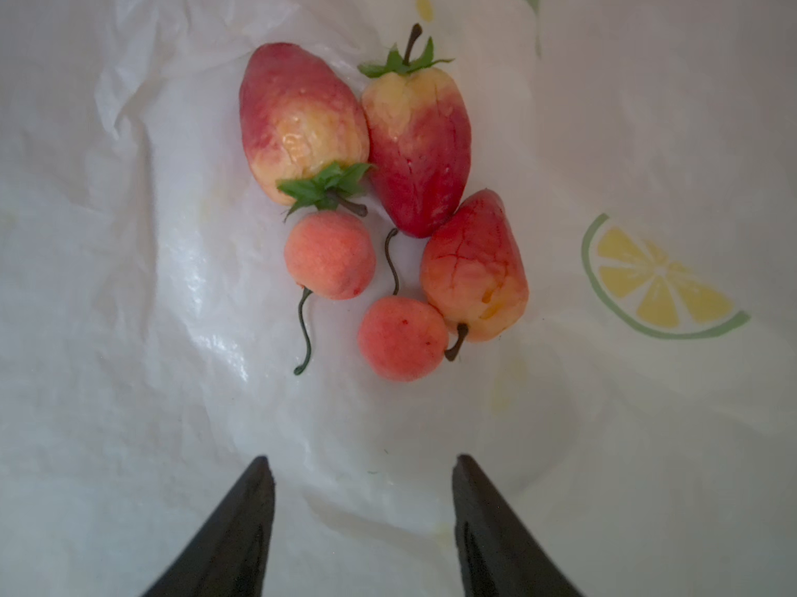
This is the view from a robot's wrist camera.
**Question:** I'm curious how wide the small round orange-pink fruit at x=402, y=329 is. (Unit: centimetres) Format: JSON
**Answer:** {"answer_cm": 3.8}

